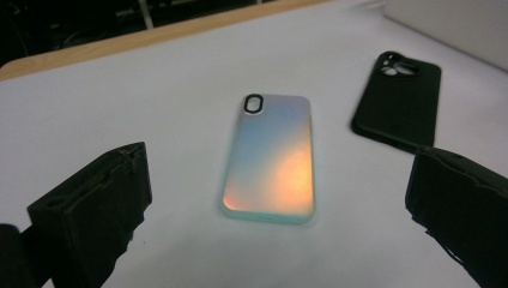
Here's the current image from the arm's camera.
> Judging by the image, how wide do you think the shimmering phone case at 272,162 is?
7.7 cm.
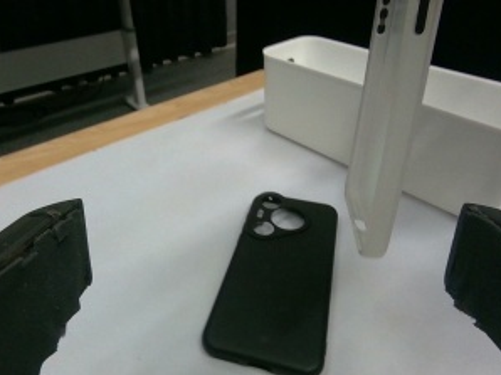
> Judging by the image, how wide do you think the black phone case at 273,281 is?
7.6 cm.
